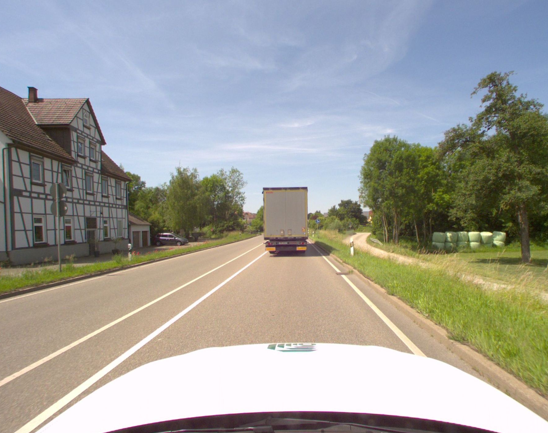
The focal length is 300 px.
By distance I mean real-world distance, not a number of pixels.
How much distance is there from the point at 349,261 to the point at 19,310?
9.88 m

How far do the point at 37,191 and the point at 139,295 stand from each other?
2064 cm

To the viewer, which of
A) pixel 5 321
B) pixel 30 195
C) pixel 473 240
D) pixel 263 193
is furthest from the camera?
pixel 473 240

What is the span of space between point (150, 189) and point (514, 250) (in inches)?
2673

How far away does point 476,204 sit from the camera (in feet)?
74.9

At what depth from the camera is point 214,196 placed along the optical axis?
64.8 metres

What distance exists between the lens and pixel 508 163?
68.7 feet

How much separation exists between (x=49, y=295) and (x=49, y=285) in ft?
4.16

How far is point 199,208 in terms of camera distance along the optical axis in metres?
51.1

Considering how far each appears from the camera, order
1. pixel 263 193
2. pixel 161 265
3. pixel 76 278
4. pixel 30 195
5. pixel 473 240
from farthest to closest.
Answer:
pixel 473 240, pixel 30 195, pixel 263 193, pixel 161 265, pixel 76 278

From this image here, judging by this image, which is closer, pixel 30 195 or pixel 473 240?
pixel 30 195

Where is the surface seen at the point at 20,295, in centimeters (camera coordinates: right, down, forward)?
(-651, 202, 794)

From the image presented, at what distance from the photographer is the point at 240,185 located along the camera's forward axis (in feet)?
248

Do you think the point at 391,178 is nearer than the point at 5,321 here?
No

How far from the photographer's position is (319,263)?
1383 centimetres

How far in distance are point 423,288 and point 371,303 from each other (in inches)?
41.4

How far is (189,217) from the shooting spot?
51567 millimetres

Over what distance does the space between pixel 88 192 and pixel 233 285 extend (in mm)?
26262

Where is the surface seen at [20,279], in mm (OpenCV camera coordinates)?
(-7336, 1821, 8967)

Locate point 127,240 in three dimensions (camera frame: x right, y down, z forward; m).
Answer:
(-17.16, 2.81, 35.79)

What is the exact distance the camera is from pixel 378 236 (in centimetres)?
4570

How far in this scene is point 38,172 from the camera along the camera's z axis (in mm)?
22787

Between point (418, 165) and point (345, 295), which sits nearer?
point (345, 295)
